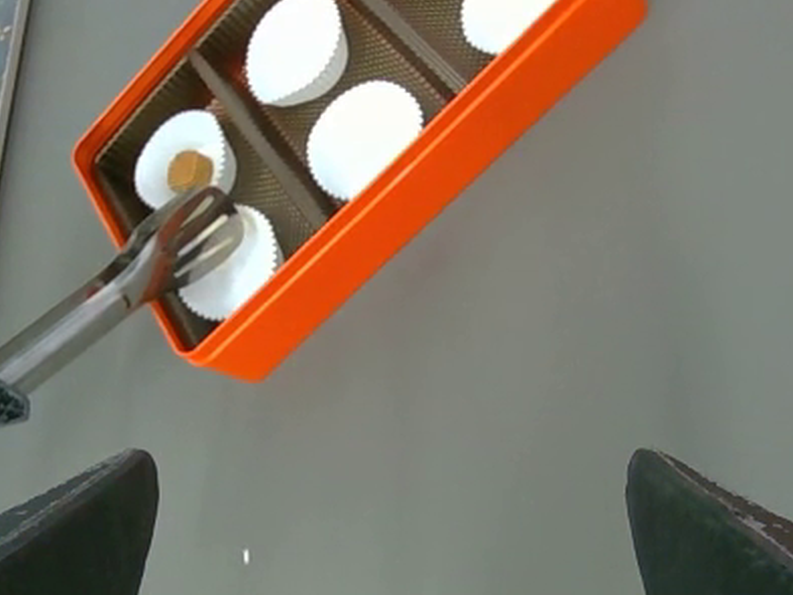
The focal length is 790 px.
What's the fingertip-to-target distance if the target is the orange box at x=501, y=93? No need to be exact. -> 0.30 m
